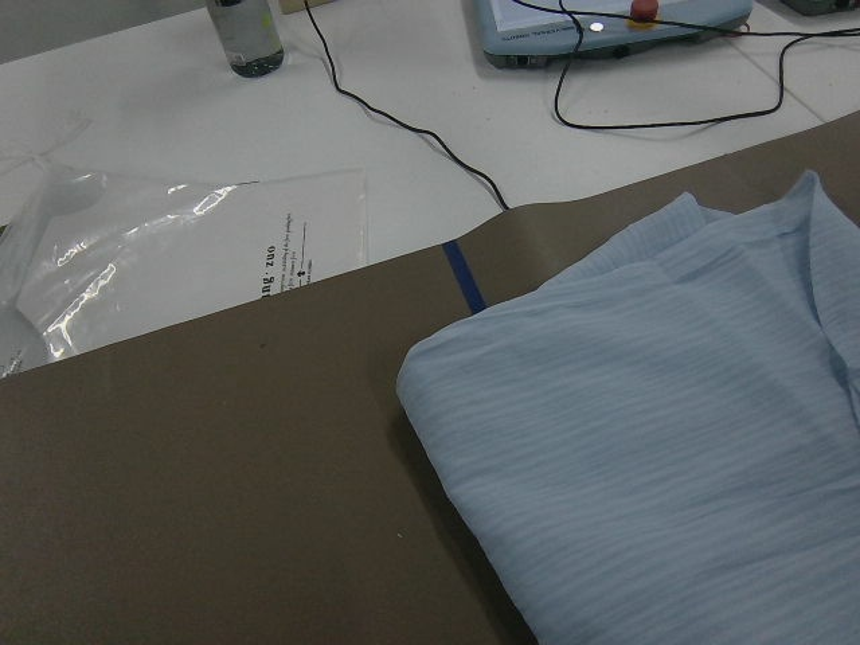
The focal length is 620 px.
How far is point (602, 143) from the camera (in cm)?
61.9
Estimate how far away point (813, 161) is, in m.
0.43
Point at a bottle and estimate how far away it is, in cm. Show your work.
Pixel: (246, 30)
Endpoints: (221, 42), (273, 24)
Size in pixels = √((273 − 221)² + (42 − 24)²) = 55 px
Physical size ≈ 6.5 cm
Distance from the camera = focal length × physical size / size in pixels = 620 × 6.5 / 55 = 73.3 cm
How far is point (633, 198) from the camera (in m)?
0.43
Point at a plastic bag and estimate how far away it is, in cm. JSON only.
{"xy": [112, 258], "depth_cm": 57.0}
